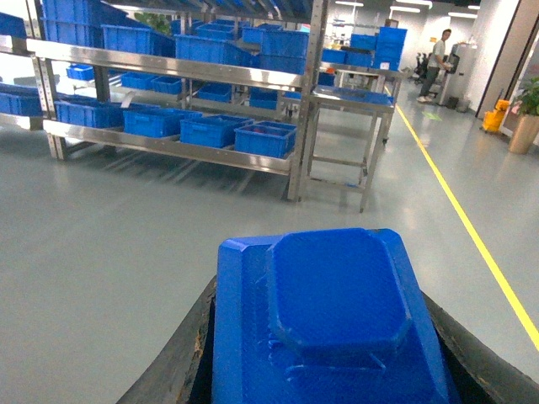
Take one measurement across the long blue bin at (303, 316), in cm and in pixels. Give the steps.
Physical size: about 4.5 cm
Opposite edges: (216, 316), (429, 316)
Apparent size = 429 - 216 = 213 px
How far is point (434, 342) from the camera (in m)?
0.069
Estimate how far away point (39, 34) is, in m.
2.282
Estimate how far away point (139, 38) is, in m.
2.094
